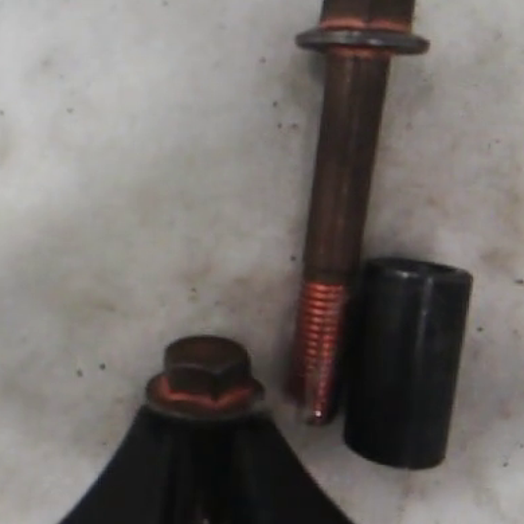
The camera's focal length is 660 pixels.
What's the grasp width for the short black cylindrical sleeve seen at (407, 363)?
18 millimeters
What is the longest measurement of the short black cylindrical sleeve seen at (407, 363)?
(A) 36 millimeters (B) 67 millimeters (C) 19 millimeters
A
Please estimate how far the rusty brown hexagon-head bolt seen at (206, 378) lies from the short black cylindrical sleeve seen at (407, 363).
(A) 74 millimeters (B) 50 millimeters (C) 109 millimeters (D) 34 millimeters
D
